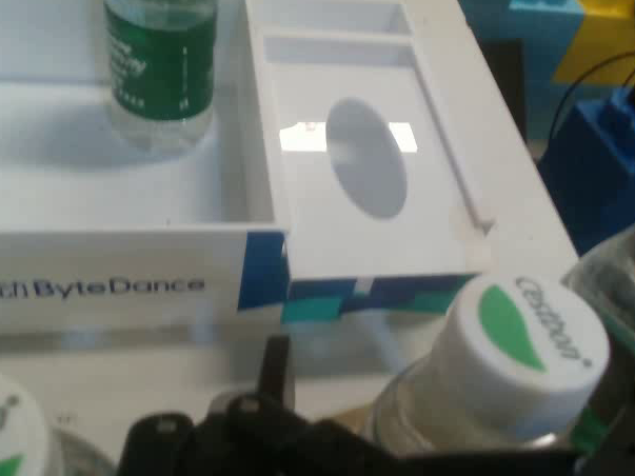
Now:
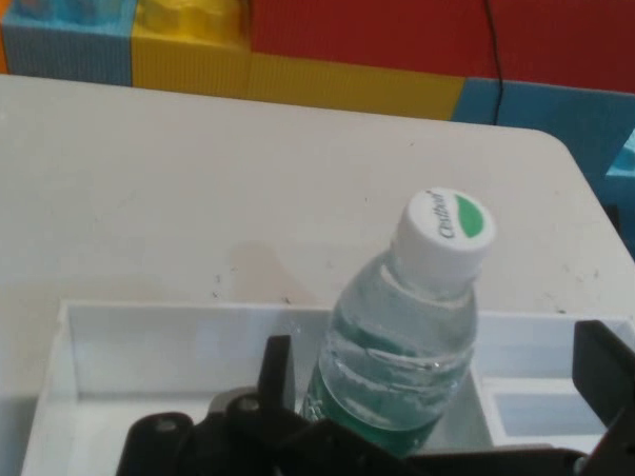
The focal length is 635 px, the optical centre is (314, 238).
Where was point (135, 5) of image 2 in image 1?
out of view
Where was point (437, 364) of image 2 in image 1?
out of view
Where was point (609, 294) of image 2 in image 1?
[433, 34]
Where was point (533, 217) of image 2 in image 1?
out of view
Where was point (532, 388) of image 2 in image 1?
[300, 32]
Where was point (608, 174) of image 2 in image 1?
[511, 7]
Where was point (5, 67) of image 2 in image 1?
out of view
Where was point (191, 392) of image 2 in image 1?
[36, 74]
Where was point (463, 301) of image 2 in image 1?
out of view
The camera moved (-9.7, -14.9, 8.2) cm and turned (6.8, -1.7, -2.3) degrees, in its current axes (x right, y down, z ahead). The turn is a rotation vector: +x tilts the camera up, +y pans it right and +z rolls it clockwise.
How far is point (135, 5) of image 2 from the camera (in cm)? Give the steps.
Match in image 1: out of view, so can't triangulate
Depth ~ 86.0 cm
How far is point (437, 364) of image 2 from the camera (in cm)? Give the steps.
Match in image 1: out of view, so can't triangulate
Depth ~ 24.1 cm
